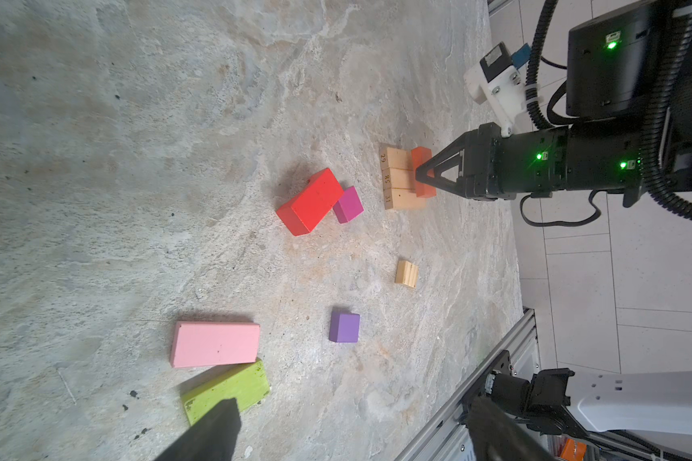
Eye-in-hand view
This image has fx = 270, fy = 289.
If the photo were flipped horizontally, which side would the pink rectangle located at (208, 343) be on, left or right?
Right
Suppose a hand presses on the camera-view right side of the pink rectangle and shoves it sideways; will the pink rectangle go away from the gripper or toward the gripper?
Away from the gripper
